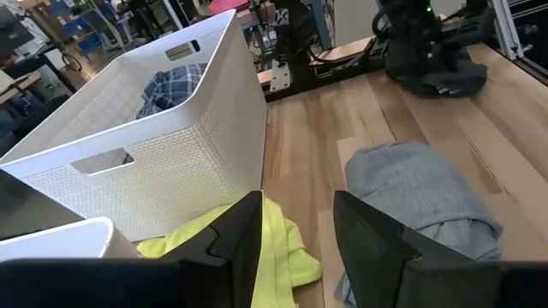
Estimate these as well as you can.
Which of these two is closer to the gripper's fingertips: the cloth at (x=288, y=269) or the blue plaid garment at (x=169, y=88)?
cloth
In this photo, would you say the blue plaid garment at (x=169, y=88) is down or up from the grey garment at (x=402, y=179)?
up
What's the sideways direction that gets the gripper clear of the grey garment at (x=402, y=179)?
left
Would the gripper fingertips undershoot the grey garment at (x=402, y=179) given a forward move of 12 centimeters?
Yes.
